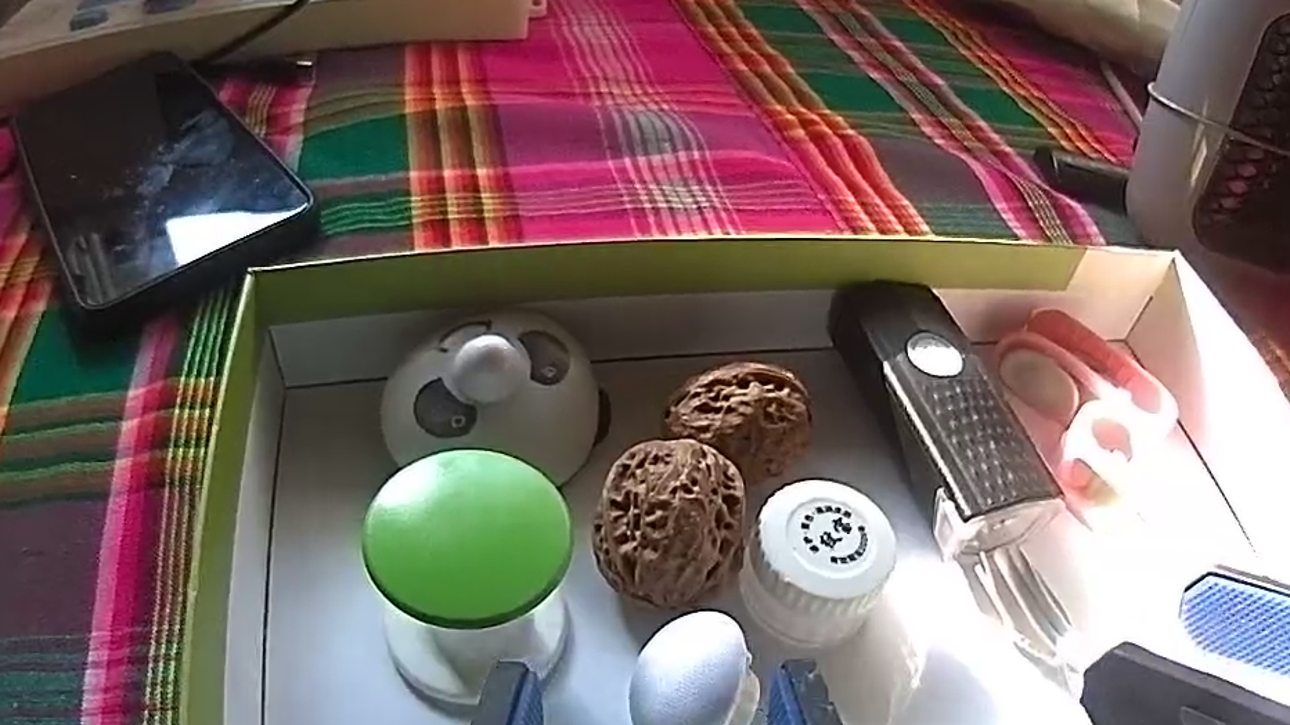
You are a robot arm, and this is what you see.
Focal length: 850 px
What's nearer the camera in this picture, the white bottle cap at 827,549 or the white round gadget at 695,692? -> The white round gadget.
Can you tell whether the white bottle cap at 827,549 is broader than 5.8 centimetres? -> No.
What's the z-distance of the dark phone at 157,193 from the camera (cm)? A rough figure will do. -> 21 centimetres.
